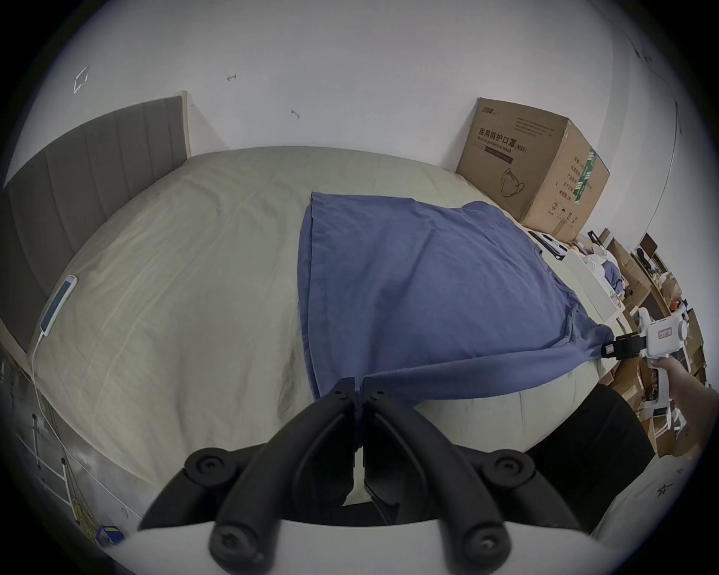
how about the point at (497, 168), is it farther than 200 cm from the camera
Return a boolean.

False

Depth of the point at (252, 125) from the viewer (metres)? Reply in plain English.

The camera is separated from the point at (252, 125) by 0.751 m.

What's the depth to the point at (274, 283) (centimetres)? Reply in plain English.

From where the picture was taken, the point at (274, 283) is about 25.5 cm away.

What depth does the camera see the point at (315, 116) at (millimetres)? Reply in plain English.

Along the camera's viewing axis, the point at (315, 116) is 785 mm out.

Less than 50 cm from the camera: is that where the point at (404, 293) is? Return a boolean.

True

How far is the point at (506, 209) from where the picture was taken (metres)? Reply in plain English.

The estimated depth of the point at (506, 209) from the camera is 0.730 m.

